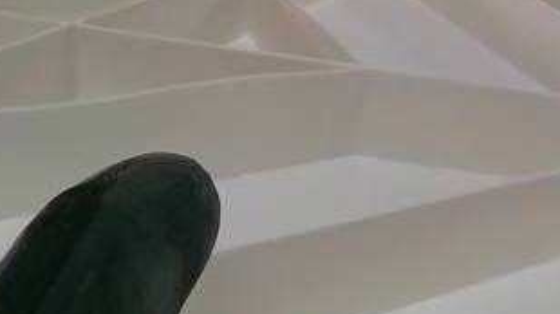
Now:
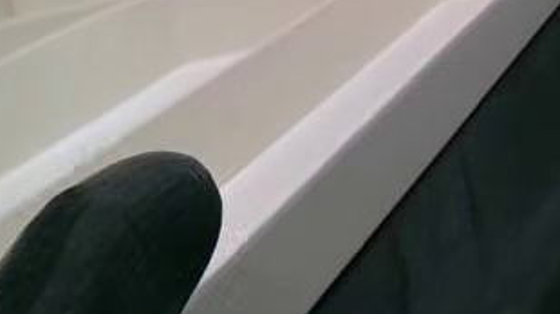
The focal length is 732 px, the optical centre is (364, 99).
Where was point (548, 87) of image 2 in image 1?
out of view
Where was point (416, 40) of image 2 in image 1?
out of view
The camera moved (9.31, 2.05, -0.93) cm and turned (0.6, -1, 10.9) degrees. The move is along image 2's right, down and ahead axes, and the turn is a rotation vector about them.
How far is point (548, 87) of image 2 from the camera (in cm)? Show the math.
Same point in image 1: out of view, so can't triangulate
Estimated depth ≈ 24.8 cm
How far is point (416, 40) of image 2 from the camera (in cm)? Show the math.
Same point in image 1: out of view, so can't triangulate
Estimated depth ≈ 27.4 cm
